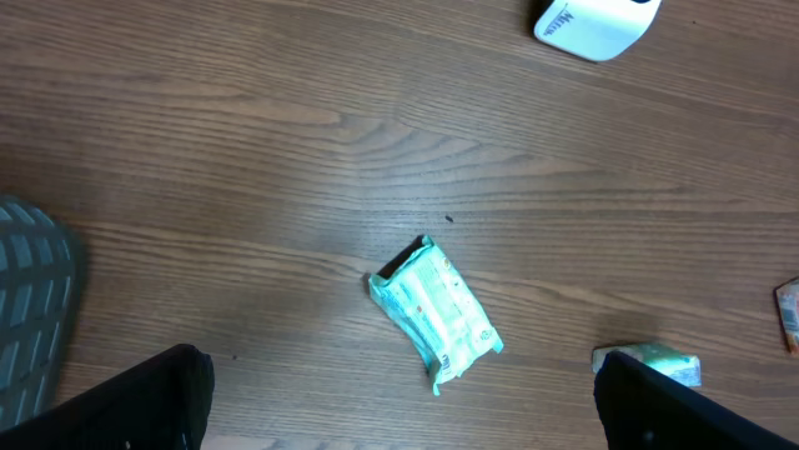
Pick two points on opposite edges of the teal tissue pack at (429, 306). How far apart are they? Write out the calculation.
Physical span ≈ 11.4 cm
Edges: (397, 257), (469, 366)
Span in pixels = √((469 - 397)² + (366 - 257)²) = 131 px
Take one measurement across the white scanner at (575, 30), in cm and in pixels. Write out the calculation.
Physical span ≈ 9.3 cm
Edges: (534, 30), (644, 30)
Span in pixels = 644 - 534 = 110 px
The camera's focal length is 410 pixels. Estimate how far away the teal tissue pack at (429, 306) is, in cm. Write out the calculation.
Distance from the camera = focal length × physical span / span in pixels = 410 × 11.4 / 131 = 35.7 cm
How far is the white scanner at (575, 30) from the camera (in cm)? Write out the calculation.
Distance from the camera = focal length × physical span / span in pixels = 410 × 9.3 / 110 = 34.7 cm
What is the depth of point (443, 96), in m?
0.374
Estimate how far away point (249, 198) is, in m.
0.339
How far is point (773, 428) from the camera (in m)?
0.444
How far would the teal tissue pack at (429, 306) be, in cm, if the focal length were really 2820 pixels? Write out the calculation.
Distance from the camera = focal length × physical span / span in pixels = 2820 × 11.4 / 131 = 245.4 cm
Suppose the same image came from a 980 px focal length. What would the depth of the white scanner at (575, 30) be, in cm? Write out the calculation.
Distance from the camera = focal length × physical span / span in pixels = 980 × 9.3 / 110 = 82.9 cm
